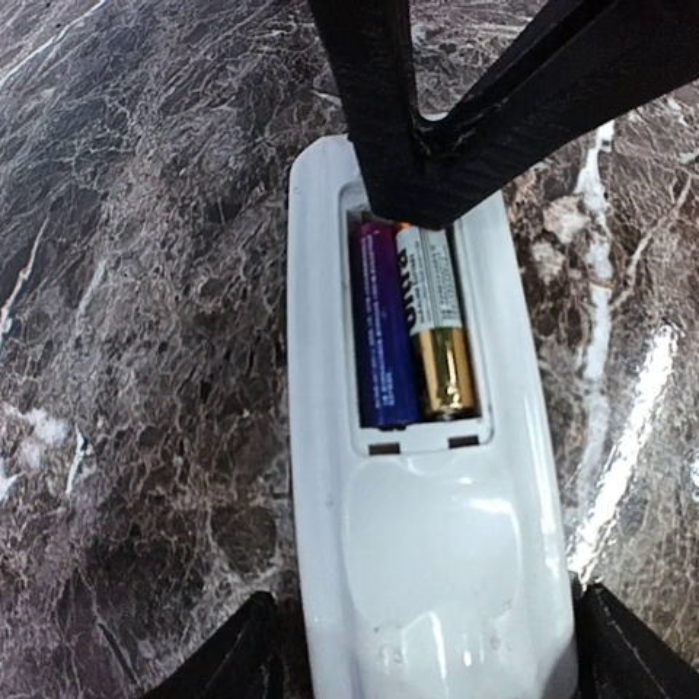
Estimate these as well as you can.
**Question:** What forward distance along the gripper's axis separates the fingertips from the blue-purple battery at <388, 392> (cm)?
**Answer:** 1.6 centimetres

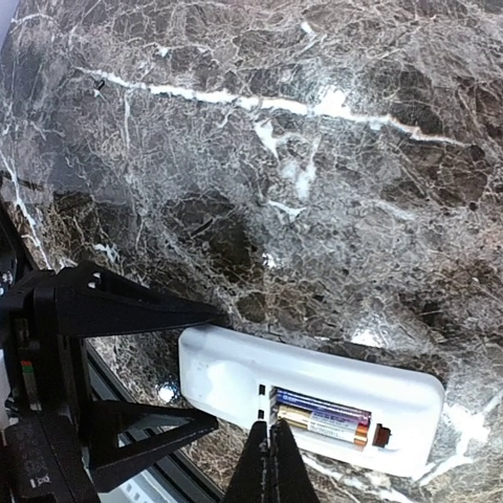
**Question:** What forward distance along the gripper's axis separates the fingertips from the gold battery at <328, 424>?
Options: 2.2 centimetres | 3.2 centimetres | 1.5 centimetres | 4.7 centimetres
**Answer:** 3.2 centimetres

